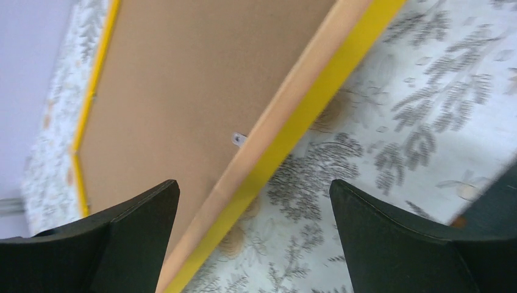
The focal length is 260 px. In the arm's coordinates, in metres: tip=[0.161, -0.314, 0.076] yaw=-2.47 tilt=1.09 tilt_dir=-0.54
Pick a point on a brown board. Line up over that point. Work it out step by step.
Brown board: pixel (203, 55)
Where the gripper would land: (255, 182)
Error right in the image ≈ -0.059 m
Error up in the image ≈ 0.096 m
Image right, in the arm's axes = (cos(yaw), sin(yaw)) = (cos(-2.47), sin(-2.47)) = (-0.783, -0.622)
Image up, in the arm's axes = (-sin(yaw), cos(yaw)) = (0.622, -0.783)
Move = error right · image right + error up · image up = -0.059 · (-0.783, -0.622) + 0.096 · (0.622, -0.783) = (0.106, -0.038) m
Goal = tip + move = (0.161, -0.314) + (0.106, -0.038) = (0.267, -0.352) m
Distance to move = √(0.106² + (-0.038)²) = 0.113 m
Lined up already (within 0.02 m)? 0.113 ≥ 0.02, so no
